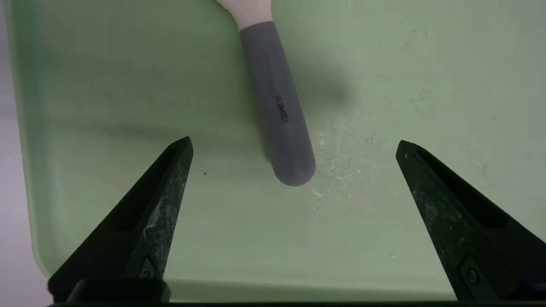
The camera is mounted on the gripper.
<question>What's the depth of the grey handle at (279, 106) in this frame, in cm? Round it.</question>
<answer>14 cm</answer>
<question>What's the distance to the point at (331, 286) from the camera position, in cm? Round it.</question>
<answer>20 cm</answer>
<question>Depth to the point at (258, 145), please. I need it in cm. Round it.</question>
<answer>16 cm</answer>
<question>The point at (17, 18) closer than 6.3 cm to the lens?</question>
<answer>no</answer>
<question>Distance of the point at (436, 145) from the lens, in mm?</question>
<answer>176 mm</answer>
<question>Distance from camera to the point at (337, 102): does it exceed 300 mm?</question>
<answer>no</answer>
